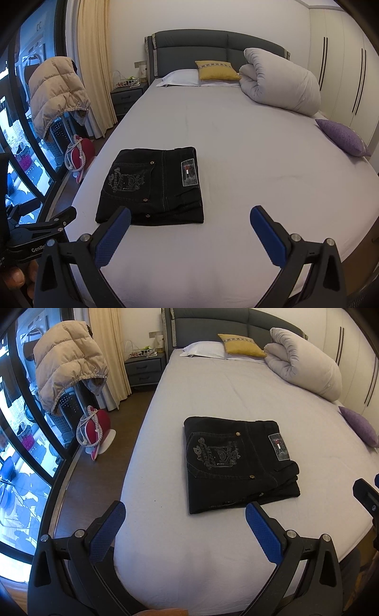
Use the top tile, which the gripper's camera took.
By how much does the camera's distance to point (x=127, y=56) exceed its distance to point (x=198, y=114)? Measure in cm. Roughly is fine. -> 70 centimeters
In terms of distance to the camera, which is greater: the headboard at (x=213, y=42) or point (x=222, y=194)? -> the headboard at (x=213, y=42)
Depth check: which is nearer the camera, point (x=289, y=186) or point (x=188, y=90)? -> point (x=289, y=186)
Checking: how far is point (x=222, y=194) from the headboard at (x=213, y=42)? Measure in cm. Roughly is fine. -> 180 centimeters
